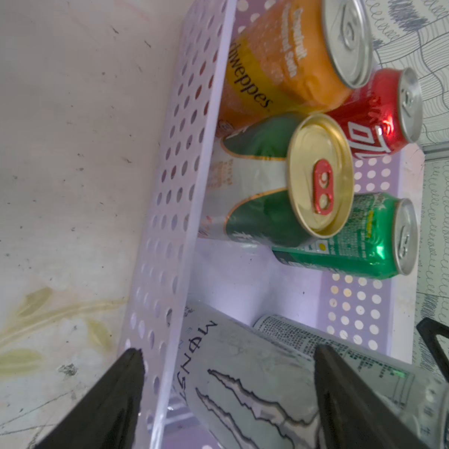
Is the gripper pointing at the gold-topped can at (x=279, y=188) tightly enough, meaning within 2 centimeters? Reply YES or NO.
NO
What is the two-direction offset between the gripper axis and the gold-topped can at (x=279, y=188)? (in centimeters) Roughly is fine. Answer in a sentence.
The sideways and vertical offset from the gripper's axis to the gold-topped can at (x=279, y=188) is 2 centimeters right and 5 centimeters up.
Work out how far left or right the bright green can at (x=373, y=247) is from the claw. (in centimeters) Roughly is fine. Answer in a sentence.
The left/right gap between the gripper fingers and the bright green can at (x=373, y=247) measures 10 centimeters right.
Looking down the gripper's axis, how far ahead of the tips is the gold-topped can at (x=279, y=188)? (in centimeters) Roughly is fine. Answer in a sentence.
Depth-wise, along the approach, the gold-topped can at (x=279, y=188) lies in front of the fingers by 4 centimeters.
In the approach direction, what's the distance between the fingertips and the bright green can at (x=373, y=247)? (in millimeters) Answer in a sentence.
Along where the gripper points, the separation between its tips and the bright green can at (x=373, y=247) is 82 millimeters.
